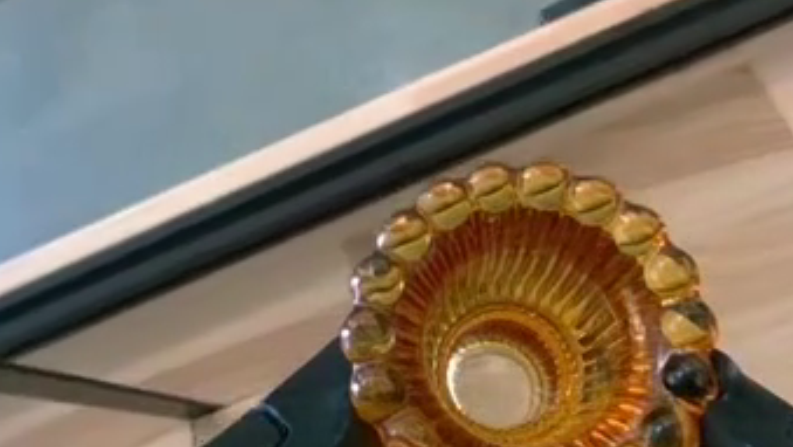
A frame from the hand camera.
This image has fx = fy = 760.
To get the corner amber holder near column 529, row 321 straight ahead of the gripper, up or down in its camera view? Answer in a sentence.
Shift up.

